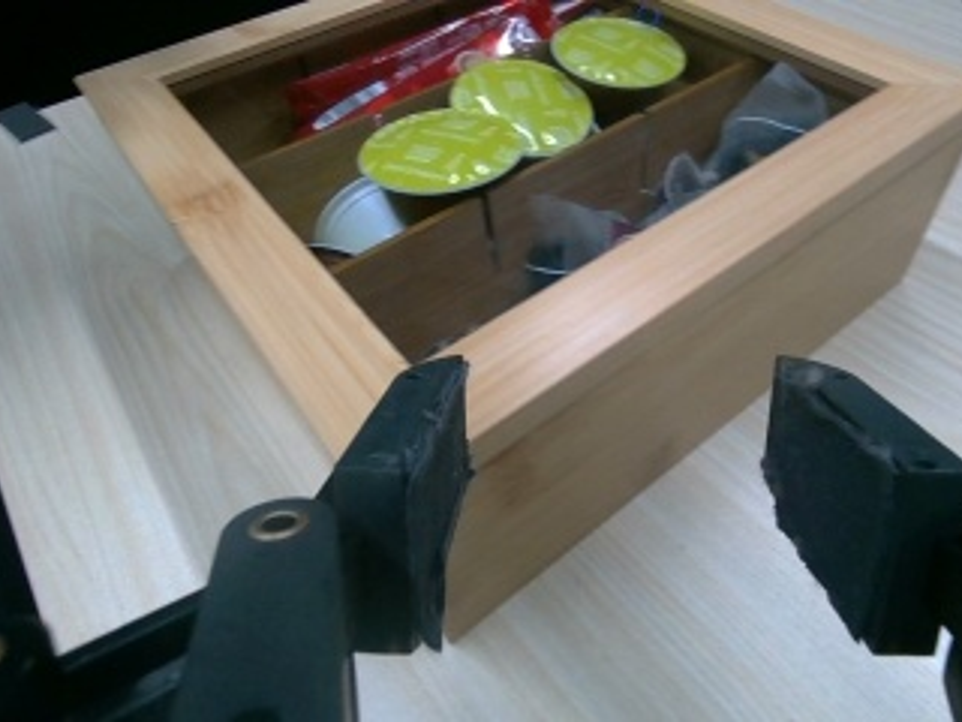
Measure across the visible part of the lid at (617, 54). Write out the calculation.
Real size ≈ 5.2 cm
Edge pixels: (554, 54), (683, 54)
Size in the image = 683 - 554 = 129 px
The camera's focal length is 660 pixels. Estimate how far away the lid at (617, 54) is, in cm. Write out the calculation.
Depth = focal length * real size / size in the image = 660 * 5.2 / 129 = 26.6 cm
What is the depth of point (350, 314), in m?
0.154
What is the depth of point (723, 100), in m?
0.247
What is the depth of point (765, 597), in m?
0.195
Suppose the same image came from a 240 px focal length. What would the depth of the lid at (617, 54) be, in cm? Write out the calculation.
Depth = focal length * real size / size in the image = 240 * 5.2 / 129 = 9.7 cm
